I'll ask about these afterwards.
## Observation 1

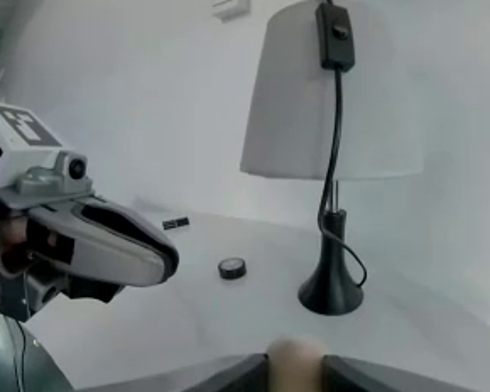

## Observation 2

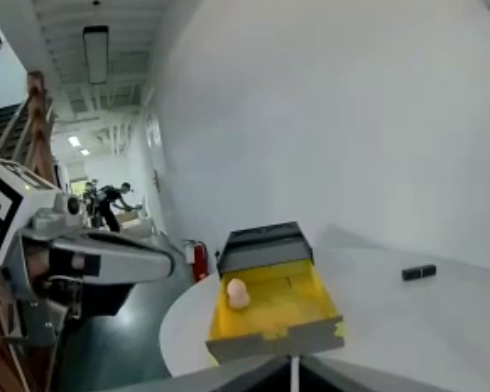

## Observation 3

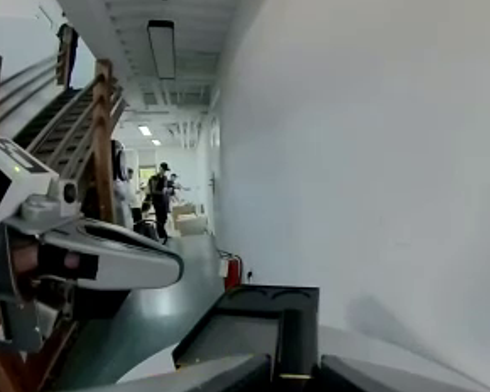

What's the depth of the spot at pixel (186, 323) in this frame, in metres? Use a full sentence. Relative to the camera, the spot at pixel (186, 323) sits at a depth of 1.817 m.
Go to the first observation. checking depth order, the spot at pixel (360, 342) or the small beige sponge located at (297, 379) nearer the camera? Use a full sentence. Out of the spot at pixel (360, 342) and the small beige sponge located at (297, 379), closest to the camera is the small beige sponge located at (297, 379).
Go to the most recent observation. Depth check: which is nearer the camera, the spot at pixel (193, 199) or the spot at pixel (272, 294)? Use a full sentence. Comparing the spot at pixel (193, 199) and the spot at pixel (272, 294), the smaller distance from the camera belongs to the spot at pixel (272, 294).
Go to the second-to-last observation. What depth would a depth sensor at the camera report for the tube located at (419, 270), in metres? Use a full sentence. The tube located at (419, 270) is at a depth of 0.424 m.
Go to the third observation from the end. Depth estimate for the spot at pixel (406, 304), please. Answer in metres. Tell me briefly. The spot at pixel (406, 304) sits 0.304 m from the camera.
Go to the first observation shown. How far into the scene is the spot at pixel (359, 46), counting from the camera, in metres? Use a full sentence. Along the camera's viewing axis, the spot at pixel (359, 46) is 0.188 m out.
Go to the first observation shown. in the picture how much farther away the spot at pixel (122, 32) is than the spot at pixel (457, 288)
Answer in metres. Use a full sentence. The distance from the camera to the spot at pixel (122, 32) exceeds that to the spot at pixel (457, 288) by 0.459 m.
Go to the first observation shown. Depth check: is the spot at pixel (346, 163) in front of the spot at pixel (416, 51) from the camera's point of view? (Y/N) Y
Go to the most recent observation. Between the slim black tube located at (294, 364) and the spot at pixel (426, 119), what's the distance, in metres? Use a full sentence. The Euclidean distance from the slim black tube located at (294, 364) to the spot at pixel (426, 119) measures 0.466 m.
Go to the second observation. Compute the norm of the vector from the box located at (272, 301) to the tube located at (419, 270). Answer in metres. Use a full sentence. From the box located at (272, 301) to the tube located at (419, 270) it is 0.311 m.
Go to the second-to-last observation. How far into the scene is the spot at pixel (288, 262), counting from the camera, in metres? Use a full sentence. The range from the camera to the spot at pixel (288, 262) is 0.515 m.
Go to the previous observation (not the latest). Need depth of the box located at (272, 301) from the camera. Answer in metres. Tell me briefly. The depth of the box located at (272, 301) is 0.467 m.
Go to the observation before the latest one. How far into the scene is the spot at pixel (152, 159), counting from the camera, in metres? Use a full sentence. As far as I can tell, the spot at pixel (152, 159) is 3.483 m from the camera.
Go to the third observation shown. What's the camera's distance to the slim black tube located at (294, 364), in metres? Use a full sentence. The photo places the slim black tube located at (294, 364) at a depth of 0.100 m.
